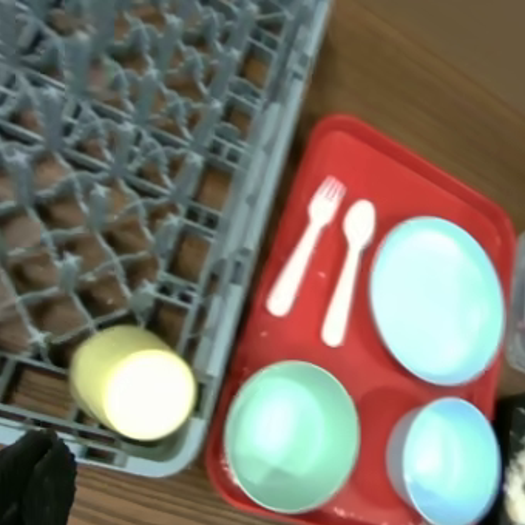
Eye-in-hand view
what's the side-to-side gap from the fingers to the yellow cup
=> 4.3 inches to the left
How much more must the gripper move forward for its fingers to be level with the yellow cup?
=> approx. 6.9 inches
